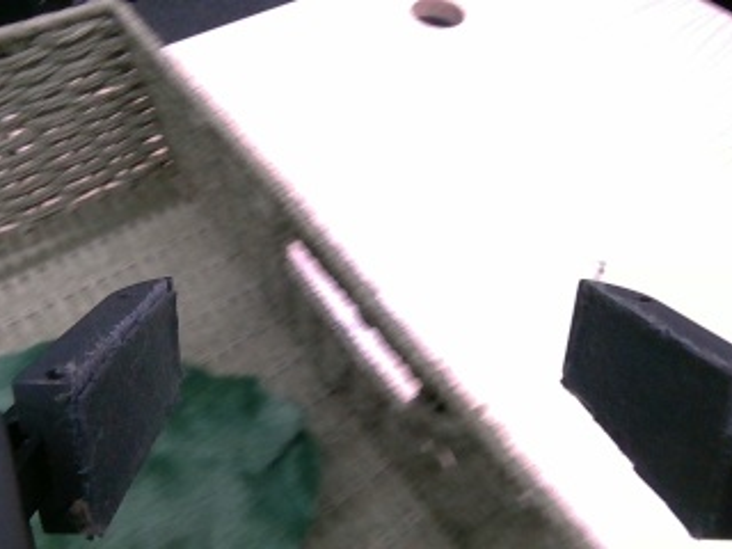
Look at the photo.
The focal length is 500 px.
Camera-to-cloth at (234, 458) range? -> 20 centimeters
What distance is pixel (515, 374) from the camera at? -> 28 centimeters
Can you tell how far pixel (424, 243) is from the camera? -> 32 centimeters
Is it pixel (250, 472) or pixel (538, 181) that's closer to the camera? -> pixel (250, 472)
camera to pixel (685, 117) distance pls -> 42 centimeters
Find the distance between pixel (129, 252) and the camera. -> 29 centimeters
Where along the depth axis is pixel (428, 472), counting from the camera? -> 20 centimeters
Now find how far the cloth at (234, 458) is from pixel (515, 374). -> 16 centimeters
